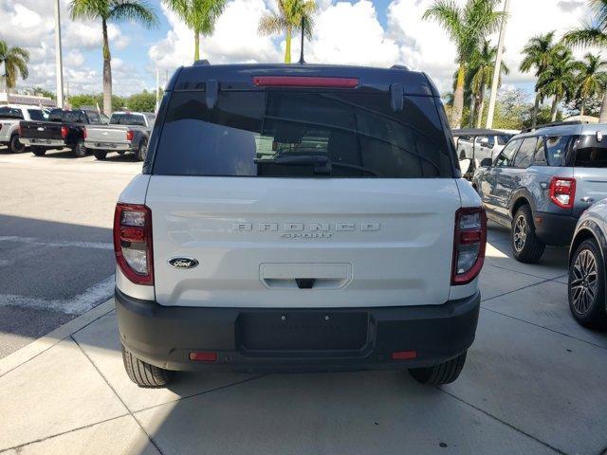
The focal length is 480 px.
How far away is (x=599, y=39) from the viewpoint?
20.1 metres

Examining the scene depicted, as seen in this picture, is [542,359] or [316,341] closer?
[316,341]

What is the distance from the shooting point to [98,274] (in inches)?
209

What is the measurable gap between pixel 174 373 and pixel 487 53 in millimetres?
48476

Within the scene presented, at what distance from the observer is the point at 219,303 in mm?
2295

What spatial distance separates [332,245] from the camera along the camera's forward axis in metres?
2.28

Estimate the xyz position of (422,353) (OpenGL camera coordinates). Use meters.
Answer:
(0.60, -0.63, -2.38)

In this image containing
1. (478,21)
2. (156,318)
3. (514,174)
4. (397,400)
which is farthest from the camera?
(478,21)

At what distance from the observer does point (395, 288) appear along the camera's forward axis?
236cm

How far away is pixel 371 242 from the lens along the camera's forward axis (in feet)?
7.55

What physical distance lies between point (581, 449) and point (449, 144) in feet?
5.88

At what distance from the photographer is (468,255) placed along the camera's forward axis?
7.99 ft

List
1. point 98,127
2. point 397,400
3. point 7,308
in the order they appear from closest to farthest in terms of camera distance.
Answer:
point 397,400 → point 7,308 → point 98,127

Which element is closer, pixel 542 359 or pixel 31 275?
pixel 542 359

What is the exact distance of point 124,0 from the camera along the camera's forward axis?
2430 cm

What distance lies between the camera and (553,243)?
568cm

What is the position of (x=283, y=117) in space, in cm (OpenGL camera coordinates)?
(-10, 57, -244)

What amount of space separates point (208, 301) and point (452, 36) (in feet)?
84.9

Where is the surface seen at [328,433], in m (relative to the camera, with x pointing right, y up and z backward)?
(0.14, -1.15, -2.64)

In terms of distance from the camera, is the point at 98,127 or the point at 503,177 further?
the point at 98,127

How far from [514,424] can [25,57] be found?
69.5m

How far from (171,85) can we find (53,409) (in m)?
2.01

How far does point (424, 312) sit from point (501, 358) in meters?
1.60
